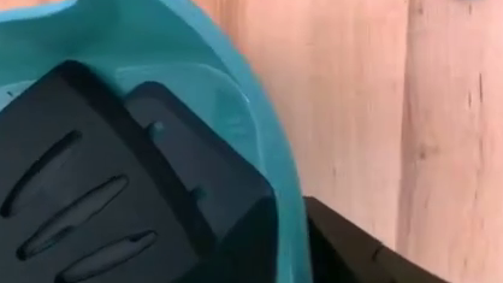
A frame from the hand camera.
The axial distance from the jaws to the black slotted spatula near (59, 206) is 1.4 inches.
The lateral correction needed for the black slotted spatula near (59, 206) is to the left.
